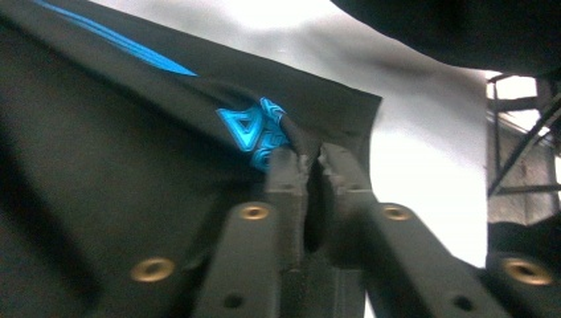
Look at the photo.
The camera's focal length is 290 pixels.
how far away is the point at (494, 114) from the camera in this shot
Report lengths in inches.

approx. 38.5 in

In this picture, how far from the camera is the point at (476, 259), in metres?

approx. 0.147 m

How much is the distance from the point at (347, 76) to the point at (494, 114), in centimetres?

approx. 105.7 cm

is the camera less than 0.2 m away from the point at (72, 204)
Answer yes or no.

yes

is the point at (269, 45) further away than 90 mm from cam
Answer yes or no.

yes

